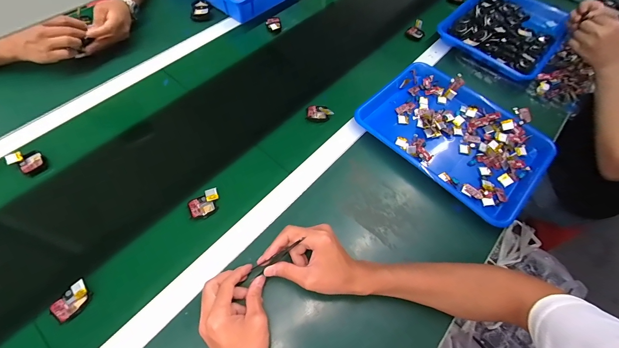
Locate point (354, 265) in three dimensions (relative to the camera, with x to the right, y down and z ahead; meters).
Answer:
(0.060, 0.125, 0.388)

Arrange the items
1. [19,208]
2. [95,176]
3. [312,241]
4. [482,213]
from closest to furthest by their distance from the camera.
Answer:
[312,241]
[482,213]
[19,208]
[95,176]

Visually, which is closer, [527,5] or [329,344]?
[329,344]

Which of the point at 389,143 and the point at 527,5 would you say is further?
the point at 527,5

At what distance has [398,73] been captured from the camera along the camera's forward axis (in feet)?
2.229

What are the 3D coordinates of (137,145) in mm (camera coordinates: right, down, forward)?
(-484, -82, 807)

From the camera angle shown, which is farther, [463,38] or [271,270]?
[463,38]

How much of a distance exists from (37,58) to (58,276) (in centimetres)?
50.7

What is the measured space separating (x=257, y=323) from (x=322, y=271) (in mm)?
101

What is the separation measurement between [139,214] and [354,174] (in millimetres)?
666

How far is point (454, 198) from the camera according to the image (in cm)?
48.8

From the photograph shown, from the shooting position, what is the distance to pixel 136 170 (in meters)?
0.818

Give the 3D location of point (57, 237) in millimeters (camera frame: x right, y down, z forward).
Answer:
(-629, 158, 713)

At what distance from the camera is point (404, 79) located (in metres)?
0.626

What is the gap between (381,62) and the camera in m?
0.701

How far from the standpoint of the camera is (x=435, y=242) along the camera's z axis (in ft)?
1.557

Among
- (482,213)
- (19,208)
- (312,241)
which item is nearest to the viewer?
(312,241)

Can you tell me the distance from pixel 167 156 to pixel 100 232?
26.8 cm

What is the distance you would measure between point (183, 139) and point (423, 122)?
0.659 m

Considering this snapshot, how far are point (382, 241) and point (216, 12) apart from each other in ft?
2.288

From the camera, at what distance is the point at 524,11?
2.625 feet

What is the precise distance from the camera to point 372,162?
0.543 meters

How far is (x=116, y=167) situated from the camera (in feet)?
2.592
